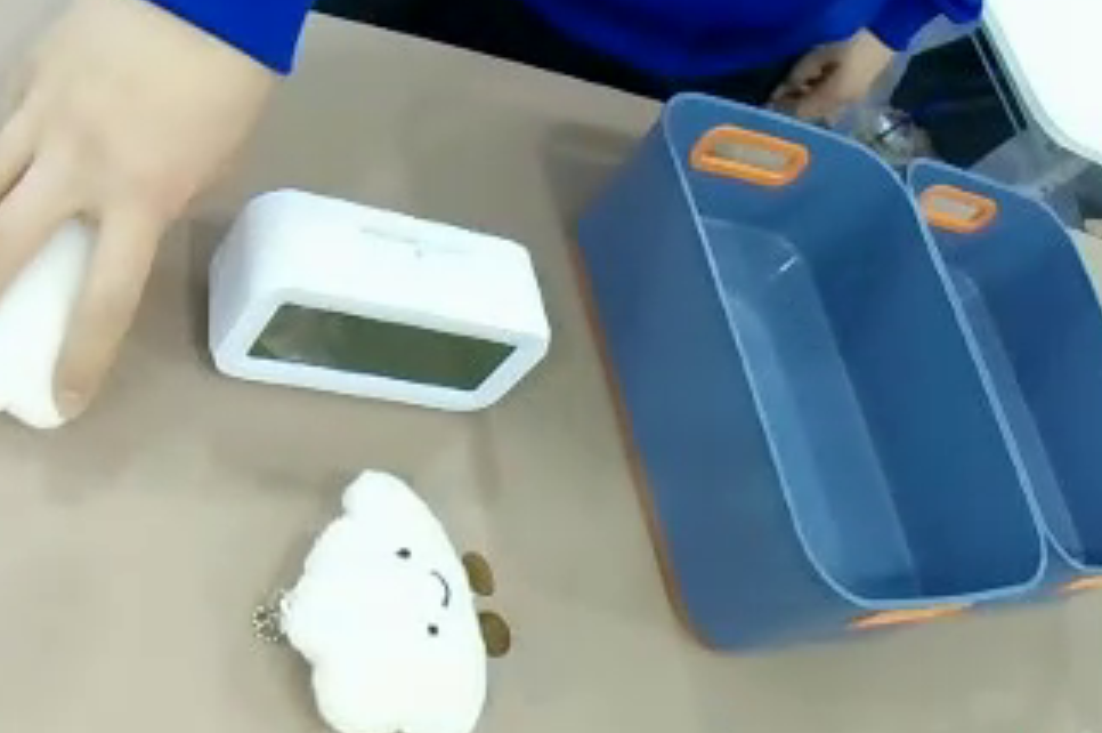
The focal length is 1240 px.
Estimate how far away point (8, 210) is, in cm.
37.7
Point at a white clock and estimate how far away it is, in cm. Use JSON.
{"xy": [333, 299], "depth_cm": 45.6}
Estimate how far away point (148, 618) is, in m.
0.423
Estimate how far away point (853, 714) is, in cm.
64.1
